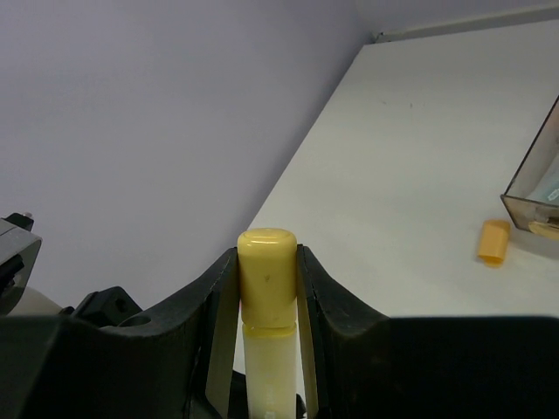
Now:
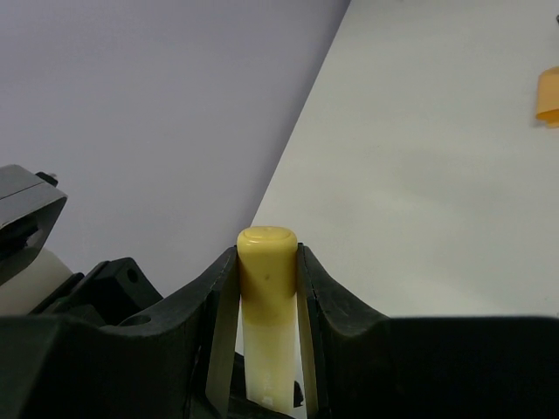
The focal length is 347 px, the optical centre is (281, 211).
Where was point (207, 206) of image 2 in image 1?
[179, 248]
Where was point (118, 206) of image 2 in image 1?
[92, 240]
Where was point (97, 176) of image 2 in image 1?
[77, 210]
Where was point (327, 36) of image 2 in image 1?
[316, 108]
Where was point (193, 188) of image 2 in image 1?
[169, 231]
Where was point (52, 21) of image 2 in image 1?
[65, 62]
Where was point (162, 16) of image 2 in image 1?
[170, 71]
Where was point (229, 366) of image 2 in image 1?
on the gripper
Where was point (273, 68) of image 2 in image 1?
[264, 130]
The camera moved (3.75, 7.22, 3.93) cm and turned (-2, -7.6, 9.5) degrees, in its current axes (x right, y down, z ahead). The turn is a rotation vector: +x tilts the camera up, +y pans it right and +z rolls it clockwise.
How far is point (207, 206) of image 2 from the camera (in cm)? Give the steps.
In image 1: (179, 248)
Lens distortion: small
Without the rotation = (179, 248) rotated by (2, 7.6, -9.5) degrees = (234, 247)
Shift in y = 247 - 206 = 41 px
Pixels from centre = 247 - 211 = 36 px
Depth = (focal length × move down - pixels from centre × move ahead) / shift = (347 × 7.22 - 36 × 3.93) / 41 = (2505.34 - 141.48) / 41 = 2363.86 / 41 = 57.7 cm
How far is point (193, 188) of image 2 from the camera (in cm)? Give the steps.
In image 1: (169, 231)
Lens distortion: small
Without the rotation = (169, 231) rotated by (2, 7.6, -9.5) degrees = (222, 232)
Shift in y = 232 - 188 = 44 px
Pixels from centre = 232 - 211 = 21 px
Depth = (focal length × move down - pixels from centre × move ahead) / shift = (347 × 7.22 - 21 × 3.93) / 44 = (2505.34 - 82.53) / 44 = 2422.81 / 44 = 55.1 cm
